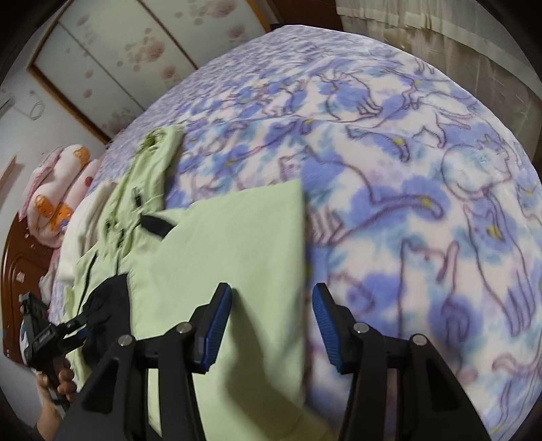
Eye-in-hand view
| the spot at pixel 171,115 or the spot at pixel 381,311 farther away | The spot at pixel 171,115 |
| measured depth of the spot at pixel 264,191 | 16.9 centimeters |
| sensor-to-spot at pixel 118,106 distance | 141.4 centimeters |
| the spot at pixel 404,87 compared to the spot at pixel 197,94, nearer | The spot at pixel 404,87 |
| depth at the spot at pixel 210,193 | 24.0 centimeters |
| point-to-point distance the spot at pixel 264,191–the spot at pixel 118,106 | 240.3 centimeters |
